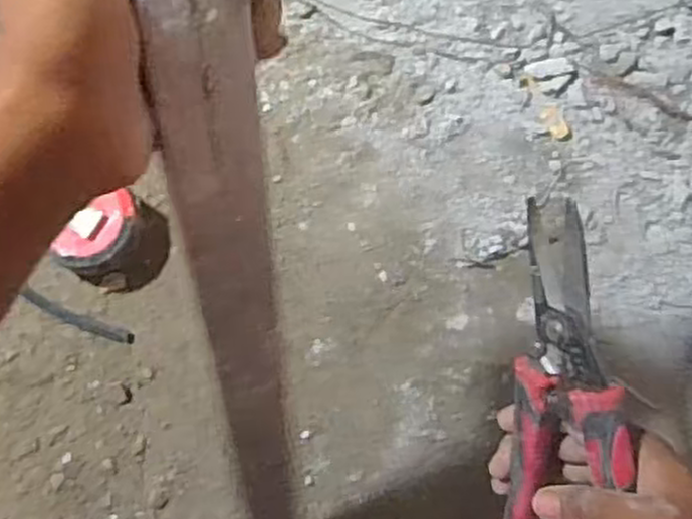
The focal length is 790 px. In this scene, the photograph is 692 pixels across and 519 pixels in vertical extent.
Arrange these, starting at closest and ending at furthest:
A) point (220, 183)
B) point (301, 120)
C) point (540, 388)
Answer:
point (220, 183)
point (540, 388)
point (301, 120)

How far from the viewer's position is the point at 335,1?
2.165 ft

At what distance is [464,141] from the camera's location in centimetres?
64.6

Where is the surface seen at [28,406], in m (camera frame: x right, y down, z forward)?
(-0.236, 0.110, 0.593)

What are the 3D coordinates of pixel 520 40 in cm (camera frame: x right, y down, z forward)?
(14.7, -18.4, 66.2)

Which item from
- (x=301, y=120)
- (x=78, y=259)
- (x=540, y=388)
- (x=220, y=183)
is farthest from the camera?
(x=301, y=120)

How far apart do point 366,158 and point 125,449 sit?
0.959 feet

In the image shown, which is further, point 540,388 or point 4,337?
point 4,337

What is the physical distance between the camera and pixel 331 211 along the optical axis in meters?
0.63

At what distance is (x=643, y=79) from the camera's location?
26.18 inches

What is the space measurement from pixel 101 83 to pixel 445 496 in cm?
45.1

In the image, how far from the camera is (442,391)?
610mm

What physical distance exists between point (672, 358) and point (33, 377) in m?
0.50

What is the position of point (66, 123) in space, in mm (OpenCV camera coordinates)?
(-84, -41, 243)

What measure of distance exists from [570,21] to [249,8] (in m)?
0.49

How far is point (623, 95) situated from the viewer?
658 mm

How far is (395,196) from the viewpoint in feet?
2.08

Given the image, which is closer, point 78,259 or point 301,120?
point 78,259

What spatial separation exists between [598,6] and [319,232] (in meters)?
0.31

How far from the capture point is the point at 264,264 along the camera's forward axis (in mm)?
325

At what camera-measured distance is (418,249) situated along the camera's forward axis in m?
0.63

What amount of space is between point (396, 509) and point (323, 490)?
0.188 feet

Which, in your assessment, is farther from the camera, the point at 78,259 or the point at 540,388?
the point at 78,259
